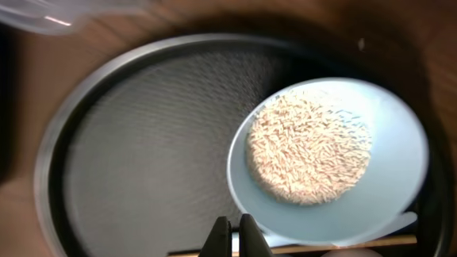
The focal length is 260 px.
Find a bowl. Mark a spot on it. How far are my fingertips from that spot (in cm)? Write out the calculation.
Where the fingertips would meet: pixel (235, 236), depth ≈ 9.5 cm
Bowl: pixel (346, 219), depth ≈ 20.0 cm
Forward = object depth - fingertip depth = 20.0 - 9.5 = 10.5 cm
Right of the fingertips ≈ 8.6 cm
Down from the fingertips ≈ 2.6 cm
Total distance = √(forward² + right² + down²) = √(10.5² + 8.6² + 2.6²) = 13.8 cm
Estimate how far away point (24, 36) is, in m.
0.201
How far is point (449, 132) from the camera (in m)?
0.198
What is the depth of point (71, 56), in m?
0.205
